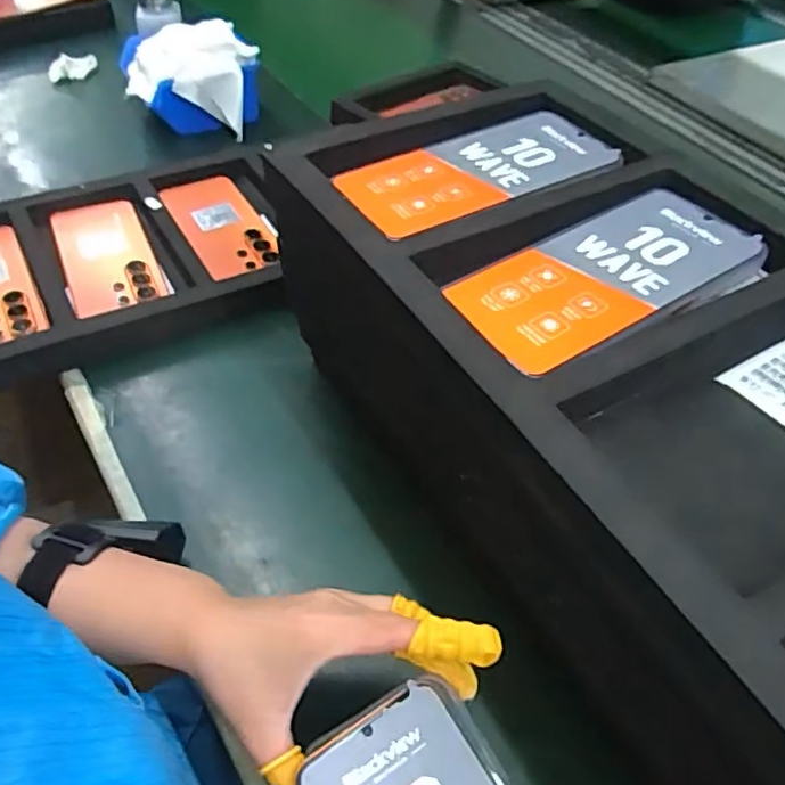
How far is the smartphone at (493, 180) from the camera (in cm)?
40.9
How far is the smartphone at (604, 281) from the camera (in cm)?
34.5
